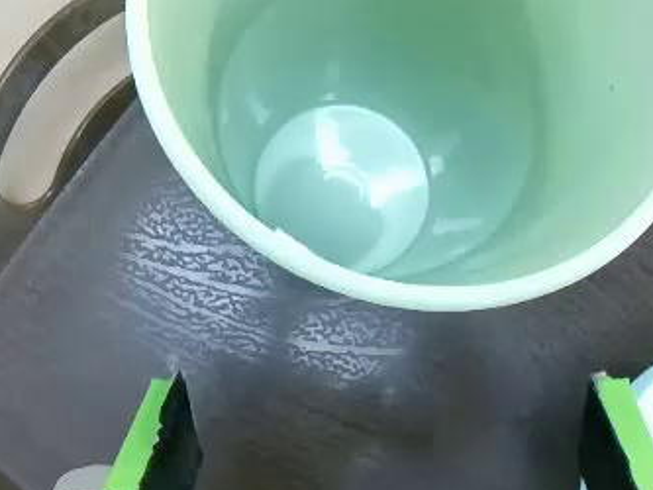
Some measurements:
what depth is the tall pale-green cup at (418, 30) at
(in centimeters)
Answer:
The estimated depth of the tall pale-green cup at (418, 30) from the camera is 17.6 centimeters.
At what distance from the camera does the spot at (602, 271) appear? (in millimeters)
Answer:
The spot at (602, 271) has a depth from the camera of 259 millimeters.
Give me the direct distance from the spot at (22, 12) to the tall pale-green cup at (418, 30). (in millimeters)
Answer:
The segment joining the spot at (22, 12) and the tall pale-green cup at (418, 30) has a length of 171 millimeters.
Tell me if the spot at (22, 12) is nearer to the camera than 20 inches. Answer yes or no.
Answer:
Yes.
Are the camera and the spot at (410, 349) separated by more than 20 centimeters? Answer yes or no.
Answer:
Yes.
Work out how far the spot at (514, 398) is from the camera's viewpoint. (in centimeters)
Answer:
Looking through the camera, the spot at (514, 398) is about 25.1 centimeters away.
